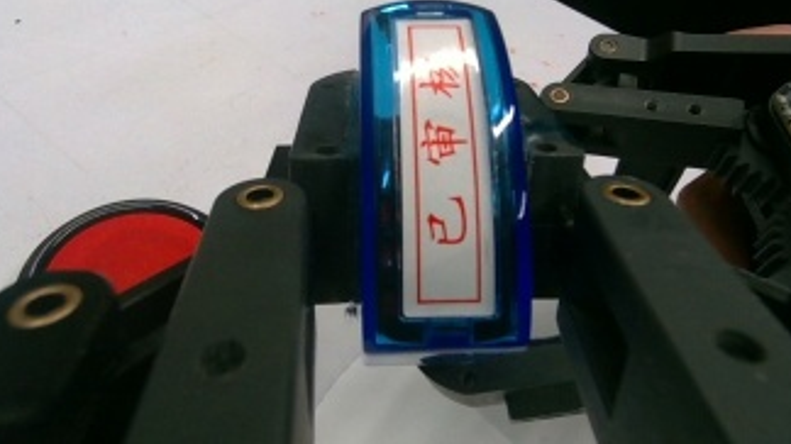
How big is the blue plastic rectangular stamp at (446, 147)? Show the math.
Actual size ≈ 5.9 cm
Edge pixels: (446, 3), (446, 350)
Apparent size = 350 − 3 = 347 px
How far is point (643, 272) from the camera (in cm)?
6.2
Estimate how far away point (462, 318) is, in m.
0.079
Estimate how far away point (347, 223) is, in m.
0.085
